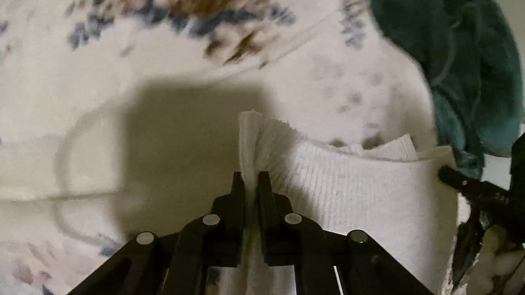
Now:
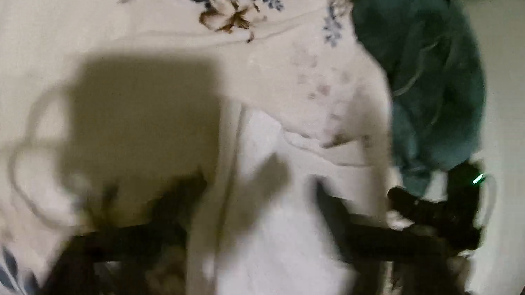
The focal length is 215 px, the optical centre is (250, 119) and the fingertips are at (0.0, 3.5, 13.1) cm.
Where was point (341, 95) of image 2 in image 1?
[376, 100]
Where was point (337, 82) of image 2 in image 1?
[368, 87]
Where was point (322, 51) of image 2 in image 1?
[345, 56]
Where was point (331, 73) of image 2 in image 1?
[360, 78]
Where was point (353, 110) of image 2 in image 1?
[391, 114]
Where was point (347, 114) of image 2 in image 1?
[386, 119]
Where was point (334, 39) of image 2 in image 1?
[357, 41]
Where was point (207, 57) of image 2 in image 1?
[221, 91]
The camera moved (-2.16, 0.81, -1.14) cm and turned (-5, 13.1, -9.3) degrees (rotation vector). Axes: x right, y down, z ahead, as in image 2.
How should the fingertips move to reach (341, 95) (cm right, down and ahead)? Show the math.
Same point in image 1: (376, 100)
Lens distortion: too large to triangulate
Estimated depth ≈ 28.5 cm
Right of the camera ≈ 13.0 cm
Down from the camera ≈ -3.3 cm
From the fingertips = (right, down, depth) − fingertips = (13.0, -3.3, 28.5) − (0.0, 3.5, 13.1) = (13.0, -6.8, 15.4) cm
Between the fingers? no
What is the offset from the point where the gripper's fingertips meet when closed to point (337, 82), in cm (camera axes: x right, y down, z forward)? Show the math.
Same point in image 1: (368, 87)
Lens distortion: too large to triangulate
Estimated depth ≈ 28.3 cm
Right of the camera ≈ 12.3 cm
Down from the camera ≈ -5.2 cm
From the fingertips = (right, down, depth) − fingertips = (12.3, -5.2, 28.3) − (0.0, 3.5, 13.1) = (12.3, -8.7, 15.2) cm
Between the fingers? no
